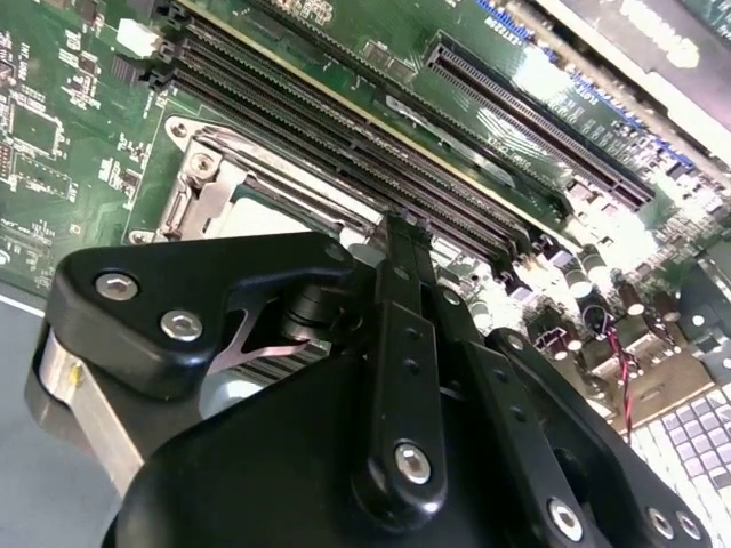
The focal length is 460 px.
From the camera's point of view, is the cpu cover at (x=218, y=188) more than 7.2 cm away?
yes
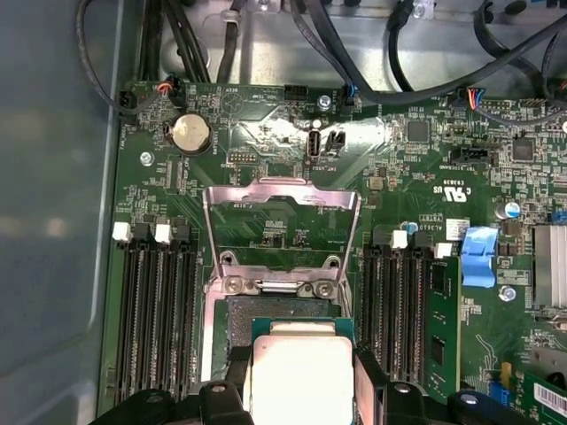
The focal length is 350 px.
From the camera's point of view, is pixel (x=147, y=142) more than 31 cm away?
no
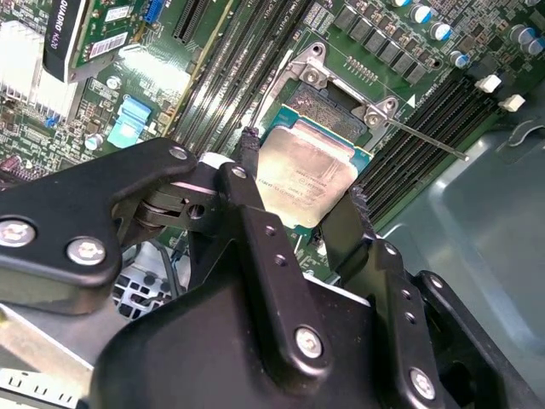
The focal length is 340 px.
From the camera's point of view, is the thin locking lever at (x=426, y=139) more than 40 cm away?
no
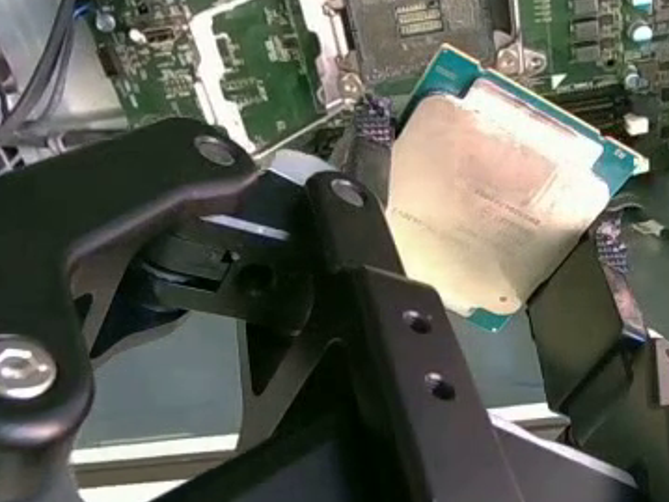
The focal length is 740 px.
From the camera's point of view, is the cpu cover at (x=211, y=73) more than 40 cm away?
no
